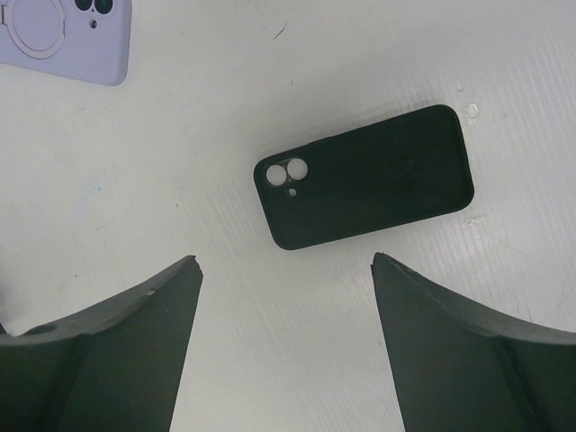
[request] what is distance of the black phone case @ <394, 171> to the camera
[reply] Approximately 9.9 inches.
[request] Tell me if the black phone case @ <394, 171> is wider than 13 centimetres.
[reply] No
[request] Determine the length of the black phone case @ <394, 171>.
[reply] It measures roughly 6.0 inches.
